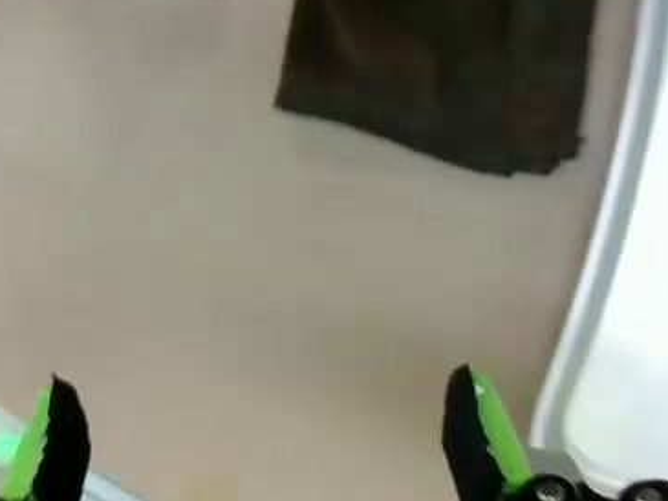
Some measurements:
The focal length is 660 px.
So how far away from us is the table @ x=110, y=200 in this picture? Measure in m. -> Roughly 0.41 metres.
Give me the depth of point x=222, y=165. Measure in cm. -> Roughly 38 centimetres.
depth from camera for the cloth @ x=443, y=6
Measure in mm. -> 325 millimetres or so.
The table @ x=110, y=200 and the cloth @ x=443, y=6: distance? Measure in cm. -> About 24 centimetres.
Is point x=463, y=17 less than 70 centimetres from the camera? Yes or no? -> Yes
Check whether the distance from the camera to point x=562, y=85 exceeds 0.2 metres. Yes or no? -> Yes
